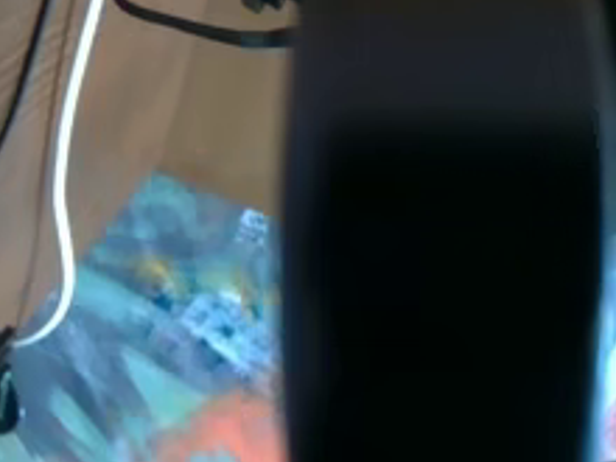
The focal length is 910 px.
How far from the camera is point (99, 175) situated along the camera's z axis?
0.766 meters

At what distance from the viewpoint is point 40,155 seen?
1.958ft

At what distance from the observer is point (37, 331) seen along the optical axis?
70.0 centimetres

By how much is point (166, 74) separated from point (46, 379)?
49.7 cm

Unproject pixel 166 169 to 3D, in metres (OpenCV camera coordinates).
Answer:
(-0.151, -0.067, 1.026)

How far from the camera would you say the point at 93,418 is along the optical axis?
3.955ft

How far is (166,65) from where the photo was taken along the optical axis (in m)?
0.863

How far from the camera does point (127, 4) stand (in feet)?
1.976

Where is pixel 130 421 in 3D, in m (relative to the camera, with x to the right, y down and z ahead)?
(-0.224, 0.245, 1.200)

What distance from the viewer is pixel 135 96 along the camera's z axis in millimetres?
782

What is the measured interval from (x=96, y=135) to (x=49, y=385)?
57.5 cm

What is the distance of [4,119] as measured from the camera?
51.3cm

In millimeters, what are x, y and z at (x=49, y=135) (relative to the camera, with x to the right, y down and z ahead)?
(-159, -59, 595)

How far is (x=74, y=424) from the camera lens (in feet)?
3.984
